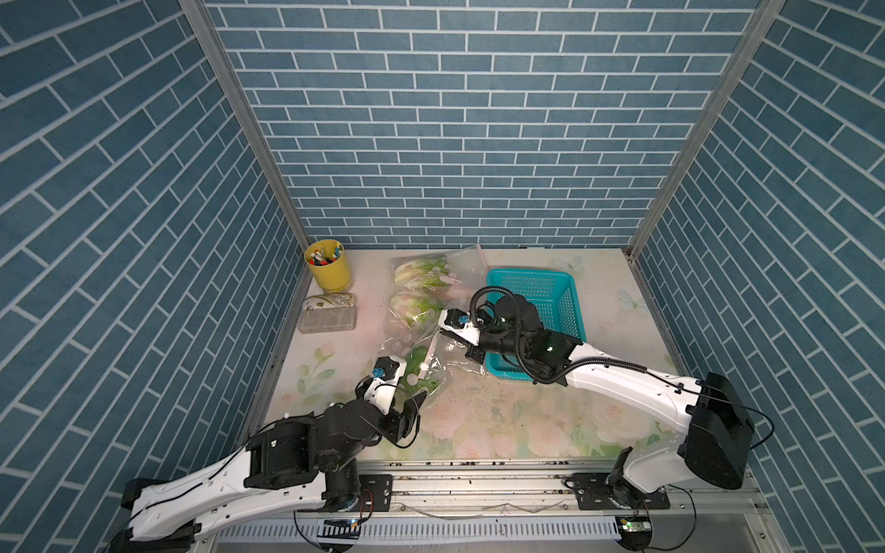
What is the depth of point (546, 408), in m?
0.88
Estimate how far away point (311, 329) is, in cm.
100.4
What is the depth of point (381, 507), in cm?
73.3
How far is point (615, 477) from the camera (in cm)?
66.1
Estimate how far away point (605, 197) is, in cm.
110.4
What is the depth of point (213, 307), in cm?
77.6
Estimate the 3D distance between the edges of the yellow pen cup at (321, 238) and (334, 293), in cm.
17.6
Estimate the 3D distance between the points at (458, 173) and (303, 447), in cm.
81.3
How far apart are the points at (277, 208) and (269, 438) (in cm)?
80.6
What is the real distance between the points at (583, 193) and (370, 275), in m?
0.75
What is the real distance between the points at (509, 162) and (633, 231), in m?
0.54
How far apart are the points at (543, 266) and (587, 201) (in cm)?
25.9
